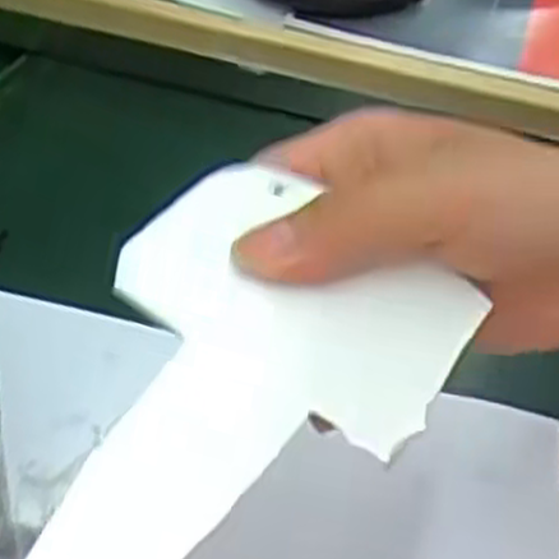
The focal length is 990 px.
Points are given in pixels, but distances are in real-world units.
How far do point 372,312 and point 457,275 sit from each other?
0.030 metres

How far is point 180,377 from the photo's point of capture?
23.3 cm

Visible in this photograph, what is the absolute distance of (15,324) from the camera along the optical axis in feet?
1.380

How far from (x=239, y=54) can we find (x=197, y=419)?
1.120 ft

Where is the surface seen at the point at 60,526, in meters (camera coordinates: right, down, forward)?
(-0.046, 0.052, 0.210)

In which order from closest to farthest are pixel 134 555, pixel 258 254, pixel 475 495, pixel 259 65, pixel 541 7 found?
pixel 134 555, pixel 258 254, pixel 475 495, pixel 259 65, pixel 541 7

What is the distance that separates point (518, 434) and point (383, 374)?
0.628 ft

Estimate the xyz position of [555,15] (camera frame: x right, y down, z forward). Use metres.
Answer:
(0.171, -0.163, 0.618)

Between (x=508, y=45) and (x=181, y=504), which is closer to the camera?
(x=181, y=504)

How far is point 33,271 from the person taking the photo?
1.540ft

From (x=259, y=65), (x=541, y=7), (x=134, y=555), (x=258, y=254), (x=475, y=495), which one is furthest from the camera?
(x=541, y=7)

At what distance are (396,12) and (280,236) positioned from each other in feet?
1.156

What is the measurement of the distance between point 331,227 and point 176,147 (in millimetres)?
314

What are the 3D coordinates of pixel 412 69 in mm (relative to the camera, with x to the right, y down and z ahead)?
(70, -110, 522)

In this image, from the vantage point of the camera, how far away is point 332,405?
0.239 meters

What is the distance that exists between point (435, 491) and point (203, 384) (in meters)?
0.180

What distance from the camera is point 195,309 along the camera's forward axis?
0.806ft

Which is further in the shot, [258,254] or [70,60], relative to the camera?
[70,60]

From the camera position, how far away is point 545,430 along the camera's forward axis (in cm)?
41.9

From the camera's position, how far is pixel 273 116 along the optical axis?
543 mm

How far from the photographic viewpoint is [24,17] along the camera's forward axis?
53.7 cm

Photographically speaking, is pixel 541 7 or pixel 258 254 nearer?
pixel 258 254

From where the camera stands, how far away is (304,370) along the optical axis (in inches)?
9.43
